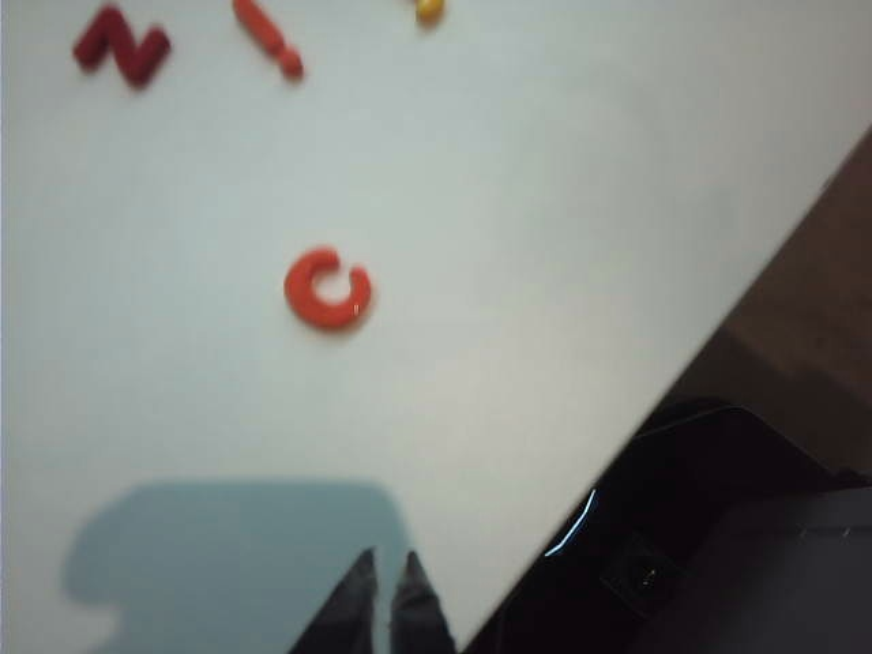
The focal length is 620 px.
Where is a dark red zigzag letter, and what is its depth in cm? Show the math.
Position in the image: (123, 47)
Endpoints: (84, 31), (159, 66)
Size in the image = √((159 - 84)² + (66 - 31)²) = 83 px
Real size ≈ 2.4 cm
Depth = focal length × real size / size in the image = 620 × 2.4 / 83 = 17.9 cm
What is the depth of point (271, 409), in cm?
17.0
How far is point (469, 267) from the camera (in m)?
0.181
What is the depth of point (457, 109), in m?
0.193
